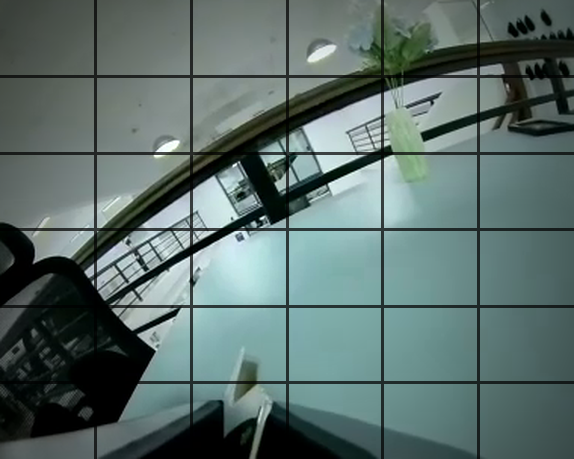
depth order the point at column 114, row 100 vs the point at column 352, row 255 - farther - The point at column 114, row 100
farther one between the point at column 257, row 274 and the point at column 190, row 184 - The point at column 190, row 184
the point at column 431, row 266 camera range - 17.4 centimeters
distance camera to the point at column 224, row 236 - 68.2 centimeters
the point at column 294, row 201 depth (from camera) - 67.5 centimeters
